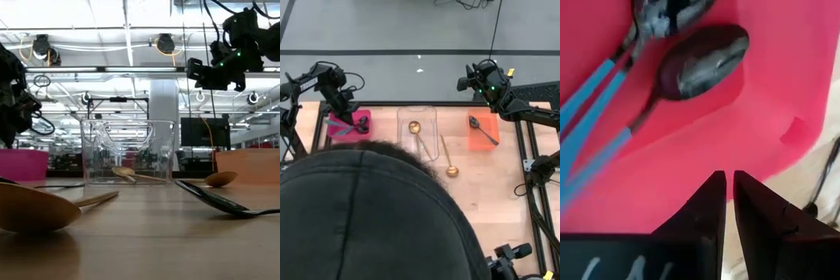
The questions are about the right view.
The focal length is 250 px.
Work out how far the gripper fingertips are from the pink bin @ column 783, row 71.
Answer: 7.9 cm.
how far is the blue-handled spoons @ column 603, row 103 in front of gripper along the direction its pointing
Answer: 4.7 cm.
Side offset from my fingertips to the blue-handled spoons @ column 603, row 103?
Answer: Left 7.0 cm.
